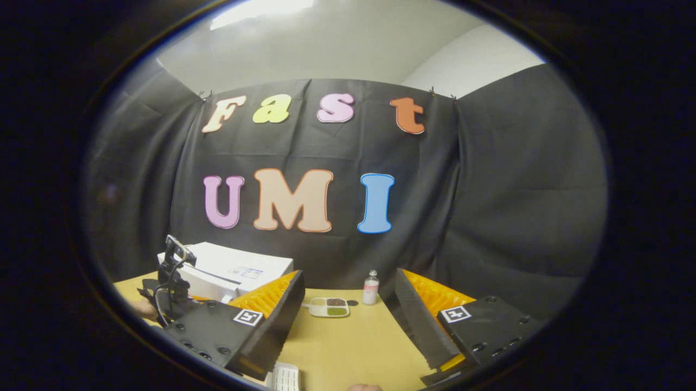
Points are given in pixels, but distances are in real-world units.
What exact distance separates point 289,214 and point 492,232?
906 millimetres

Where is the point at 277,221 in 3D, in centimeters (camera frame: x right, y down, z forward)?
(-33.5, 12.2, 75.8)

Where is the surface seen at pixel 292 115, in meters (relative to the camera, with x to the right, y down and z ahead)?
(-0.312, -0.516, 0.814)

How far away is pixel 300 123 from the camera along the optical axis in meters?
0.817

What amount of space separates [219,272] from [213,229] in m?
0.502

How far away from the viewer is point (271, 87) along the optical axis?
83.8 cm

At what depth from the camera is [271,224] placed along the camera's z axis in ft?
2.451

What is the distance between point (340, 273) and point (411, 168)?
69.3 centimetres

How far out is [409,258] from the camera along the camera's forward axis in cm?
81.5

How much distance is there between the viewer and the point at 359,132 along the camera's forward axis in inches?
32.97

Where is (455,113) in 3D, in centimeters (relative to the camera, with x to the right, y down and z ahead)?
(66.6, -60.8, 81.4)

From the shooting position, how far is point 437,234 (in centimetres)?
79.7

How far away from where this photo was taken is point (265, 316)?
7.1 cm

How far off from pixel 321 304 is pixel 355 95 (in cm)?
124.8

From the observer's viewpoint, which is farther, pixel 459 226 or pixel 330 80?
pixel 330 80

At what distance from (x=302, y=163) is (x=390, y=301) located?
0.934 meters

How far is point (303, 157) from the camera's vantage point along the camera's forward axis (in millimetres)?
802

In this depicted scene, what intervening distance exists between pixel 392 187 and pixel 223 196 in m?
0.862

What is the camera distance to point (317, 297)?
2.202ft
